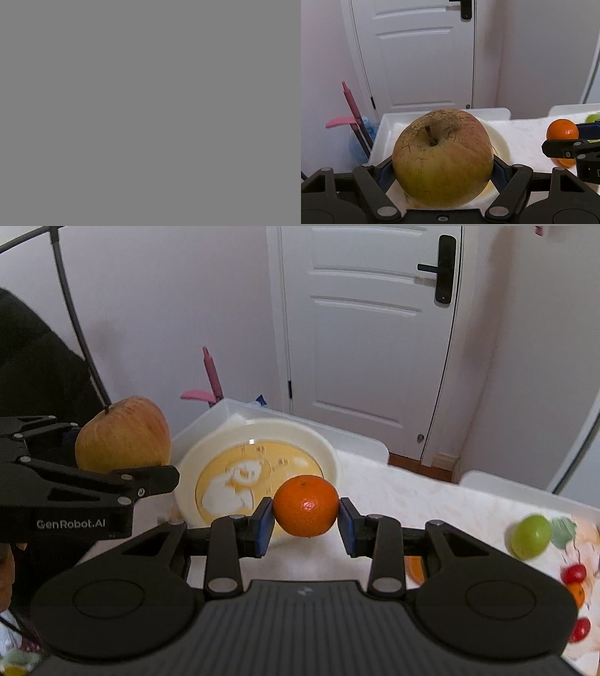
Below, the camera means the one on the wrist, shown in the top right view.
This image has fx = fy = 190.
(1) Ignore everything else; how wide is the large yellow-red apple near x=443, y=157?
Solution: Roughly 6.4 centimeters.
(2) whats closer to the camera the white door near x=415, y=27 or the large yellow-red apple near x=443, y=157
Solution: The large yellow-red apple.
